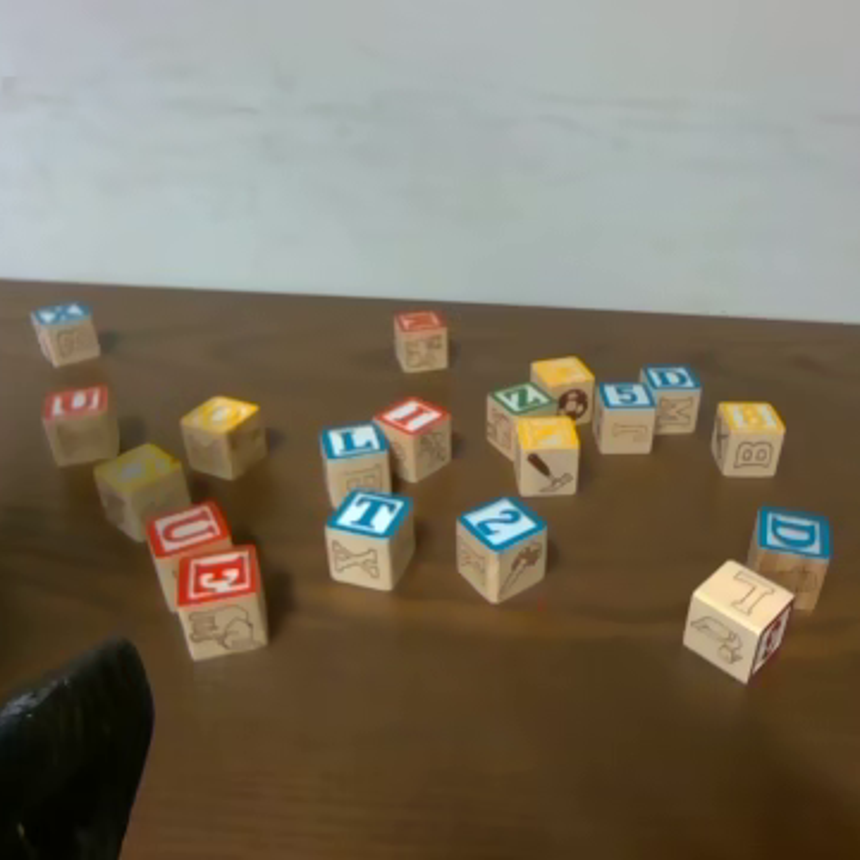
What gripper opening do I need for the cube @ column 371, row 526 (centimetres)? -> 3.7 centimetres
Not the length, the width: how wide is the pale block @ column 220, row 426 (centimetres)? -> 4.1 centimetres
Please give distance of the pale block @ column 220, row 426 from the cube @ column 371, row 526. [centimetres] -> 12.1 centimetres
